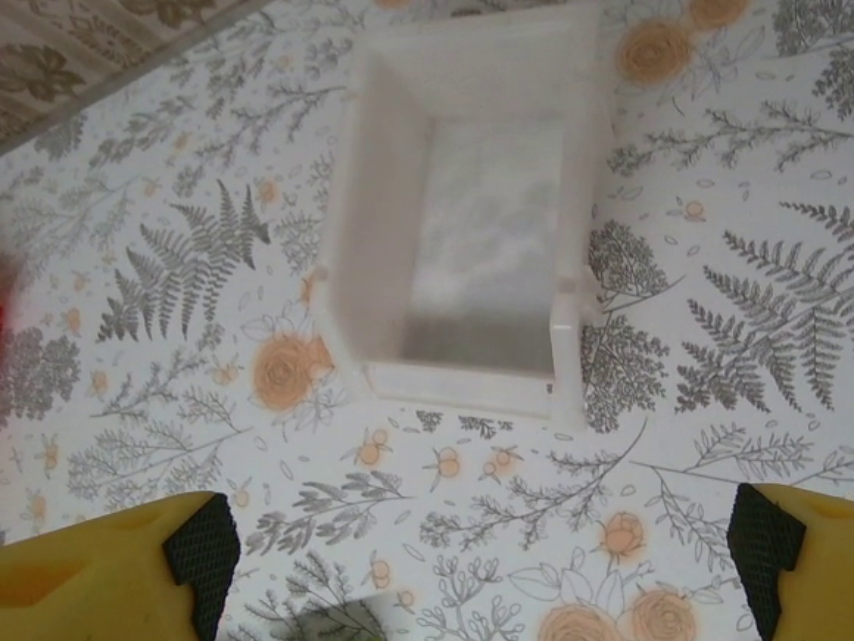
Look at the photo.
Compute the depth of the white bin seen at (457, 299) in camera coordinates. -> 321 millimetres
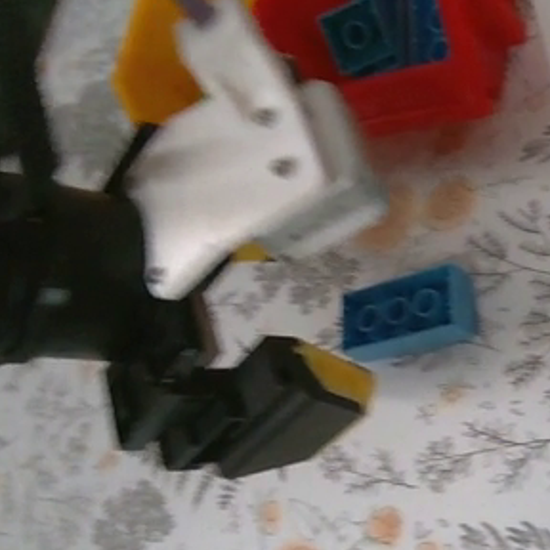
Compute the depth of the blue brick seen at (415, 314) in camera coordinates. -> 347 millimetres
